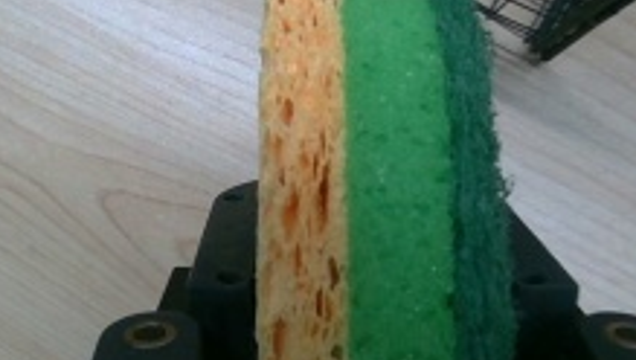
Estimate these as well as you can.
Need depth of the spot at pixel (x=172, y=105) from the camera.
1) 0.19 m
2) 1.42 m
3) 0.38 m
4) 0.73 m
1) 0.19 m
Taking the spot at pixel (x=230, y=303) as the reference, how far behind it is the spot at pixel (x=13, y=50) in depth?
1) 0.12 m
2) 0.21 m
1) 0.12 m
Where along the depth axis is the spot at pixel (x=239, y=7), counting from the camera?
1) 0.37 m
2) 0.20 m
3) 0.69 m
2) 0.20 m
